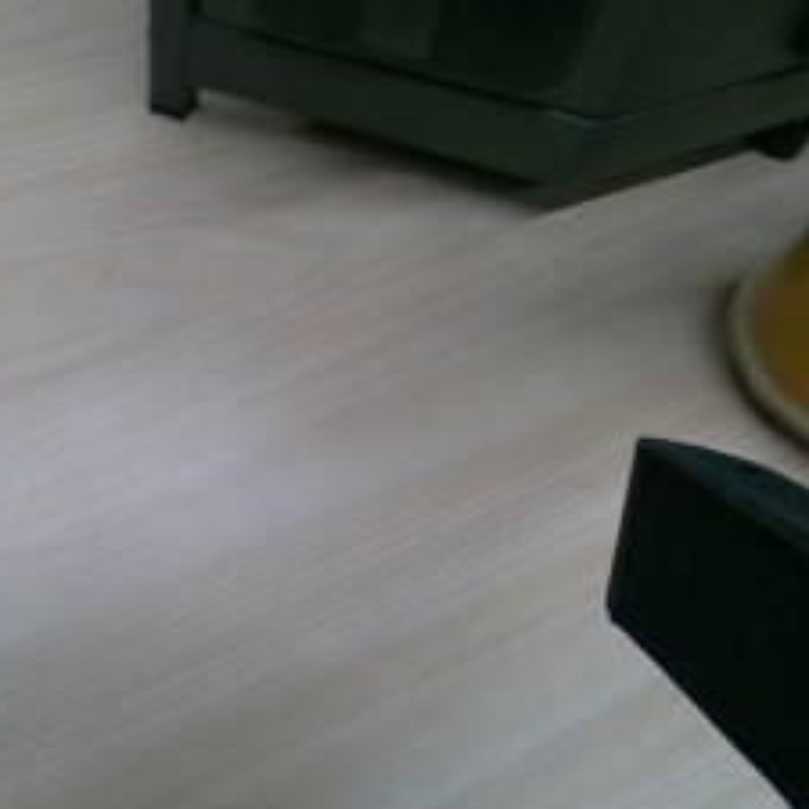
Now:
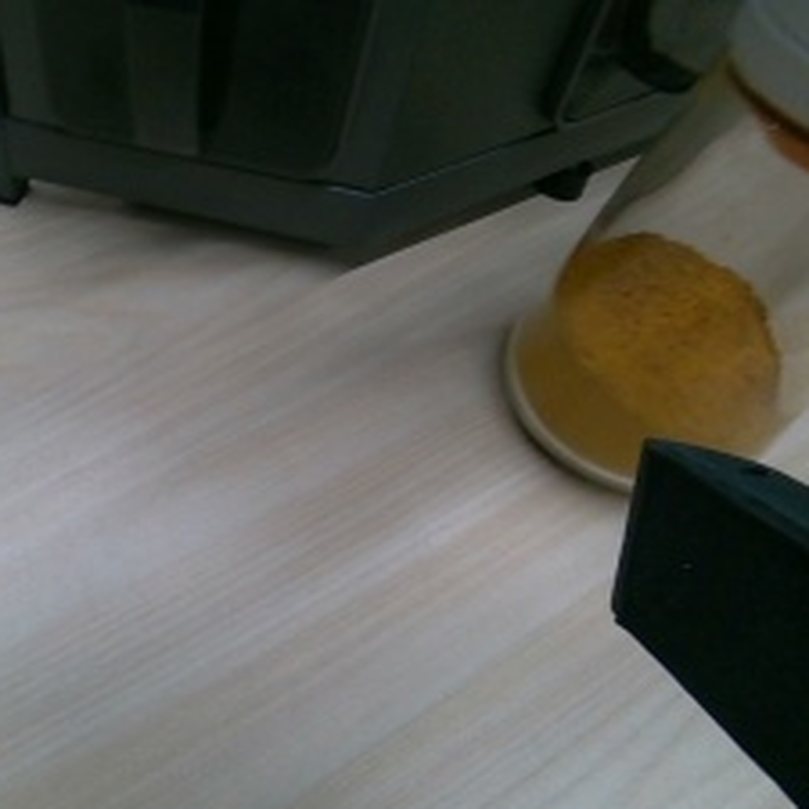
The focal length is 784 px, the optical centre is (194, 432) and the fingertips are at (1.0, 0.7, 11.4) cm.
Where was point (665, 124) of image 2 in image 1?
out of view
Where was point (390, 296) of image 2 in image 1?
[592, 243]
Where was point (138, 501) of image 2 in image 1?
[321, 433]
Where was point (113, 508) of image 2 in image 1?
[292, 439]
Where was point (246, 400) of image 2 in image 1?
[438, 338]
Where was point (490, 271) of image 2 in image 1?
[703, 226]
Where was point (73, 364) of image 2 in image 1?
[249, 285]
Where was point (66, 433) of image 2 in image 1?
[243, 355]
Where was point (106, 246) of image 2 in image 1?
[280, 167]
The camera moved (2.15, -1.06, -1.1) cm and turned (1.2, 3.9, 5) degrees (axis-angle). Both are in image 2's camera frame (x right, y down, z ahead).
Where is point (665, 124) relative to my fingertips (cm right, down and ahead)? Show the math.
Match in image 1: out of view, so can't triangulate
Depth by eye ≈ 19.5 cm
Right of the camera ≈ 11.9 cm
Down from the camera ≈ -7.8 cm
From the fingertips = (right, down, depth) − fingertips = (11.9, -7.8, 19.5) − (1.0, 0.7, 11.4) = (10.9, -8.5, 8.1) cm
Between the fingers? no
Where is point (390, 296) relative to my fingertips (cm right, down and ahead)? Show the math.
Match in image 1: (592, 243)
Lens distortion: small
With the camera's turn undone = (592, 243) rotated by (-1.2, -3.9, -5) degrees = (509, 235)
Disparity in x = 509 − 390 = 119 px
Pixels from centre = 509 − 194 = 315 px
Depth = (focal length × move right − pixels from centre × move ahead) / disparity = (784 × 2.15 − 315 × (-1.1)) / 119 = (1685.6 − (-346.5)) / 119 = 2032.1 / 119 = 17.1 cm
Right of the camera = (x − centre x) × depth / focal length = (390 − 194) × 17.1 / 784 = 4.3 cm
Down from the camera = (y − centre y) × depth / focal length = (296 − 432) × 17.1 / 784 = -3.0 cm
From the fingertips = (right, down, depth) − fingertips = (4.3, -3.0, 17.1) − (1.0, 0.7, 11.4) = (3.3, -3.7, 5.7) cm
Between the fingers? no
